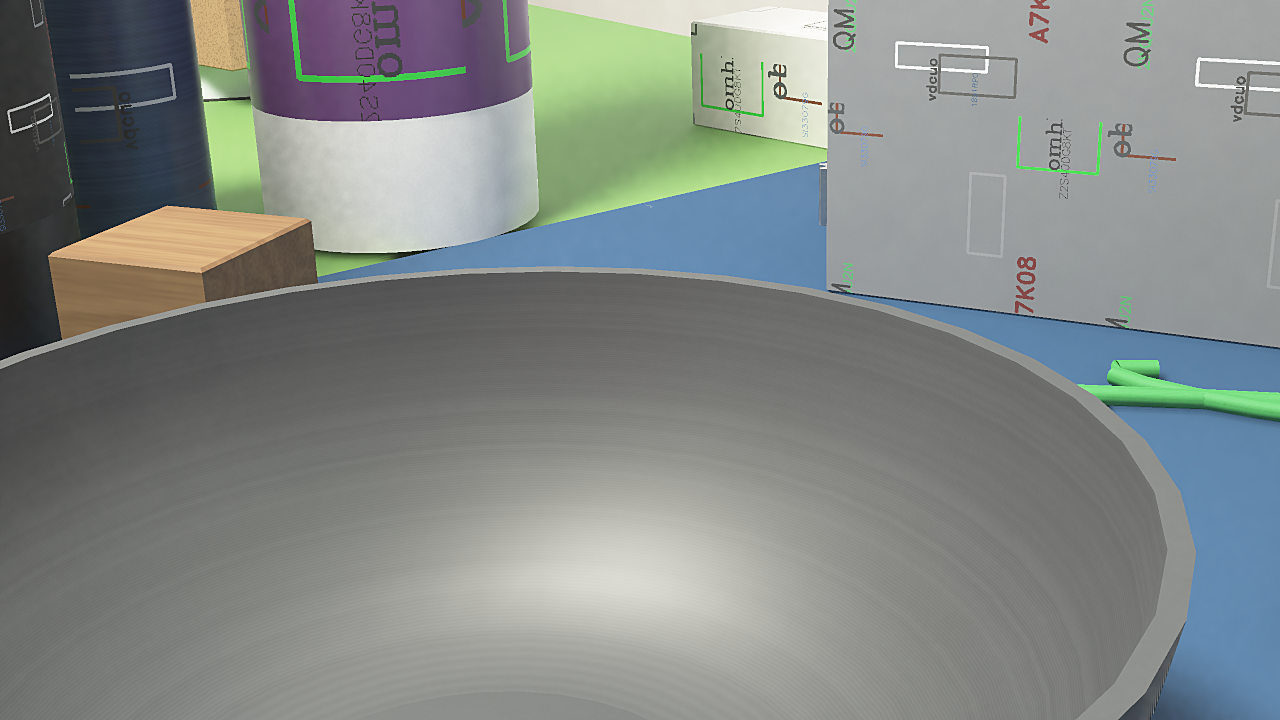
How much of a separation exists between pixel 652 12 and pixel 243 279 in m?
0.985

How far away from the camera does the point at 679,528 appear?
272 millimetres

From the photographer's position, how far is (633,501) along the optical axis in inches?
10.90

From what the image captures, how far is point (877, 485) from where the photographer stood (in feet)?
0.840

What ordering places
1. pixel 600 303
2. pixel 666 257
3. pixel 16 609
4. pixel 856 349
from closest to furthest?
1. pixel 16 609
2. pixel 856 349
3. pixel 600 303
4. pixel 666 257

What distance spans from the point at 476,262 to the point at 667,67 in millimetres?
310

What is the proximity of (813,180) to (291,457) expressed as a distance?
12.30 inches

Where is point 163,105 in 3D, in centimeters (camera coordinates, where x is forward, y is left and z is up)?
(47.5, 13.7, 7.3)

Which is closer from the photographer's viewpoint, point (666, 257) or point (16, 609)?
point (16, 609)

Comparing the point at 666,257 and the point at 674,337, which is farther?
the point at 666,257

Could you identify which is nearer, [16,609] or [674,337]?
[16,609]

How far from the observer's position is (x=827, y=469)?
0.263m

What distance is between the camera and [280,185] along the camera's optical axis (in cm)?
50.0

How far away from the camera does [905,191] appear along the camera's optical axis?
424mm

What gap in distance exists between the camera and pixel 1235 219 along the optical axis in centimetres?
38.7

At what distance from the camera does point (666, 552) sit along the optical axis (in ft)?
0.889

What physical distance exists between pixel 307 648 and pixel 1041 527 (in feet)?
0.380

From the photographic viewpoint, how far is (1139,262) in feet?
1.316

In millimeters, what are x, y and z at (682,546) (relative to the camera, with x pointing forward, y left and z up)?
(270, -7, -31)

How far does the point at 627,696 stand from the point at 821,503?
4.3cm

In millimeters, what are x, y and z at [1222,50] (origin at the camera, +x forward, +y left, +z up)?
(376, -133, 71)

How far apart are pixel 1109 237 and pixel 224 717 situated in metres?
0.250

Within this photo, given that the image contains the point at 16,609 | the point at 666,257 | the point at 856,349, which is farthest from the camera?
the point at 666,257
